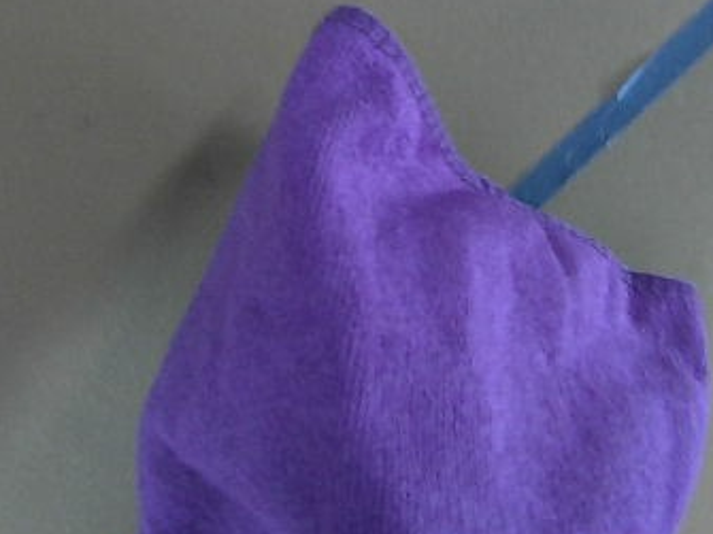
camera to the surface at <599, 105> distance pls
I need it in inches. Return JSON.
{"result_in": 10}
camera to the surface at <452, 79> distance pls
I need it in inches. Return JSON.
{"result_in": 10}
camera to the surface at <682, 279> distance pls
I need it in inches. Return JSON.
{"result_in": 11}
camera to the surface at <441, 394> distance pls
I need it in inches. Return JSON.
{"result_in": 7}
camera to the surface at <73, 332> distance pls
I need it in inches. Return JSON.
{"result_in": 10}
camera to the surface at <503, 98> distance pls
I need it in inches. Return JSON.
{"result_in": 10}
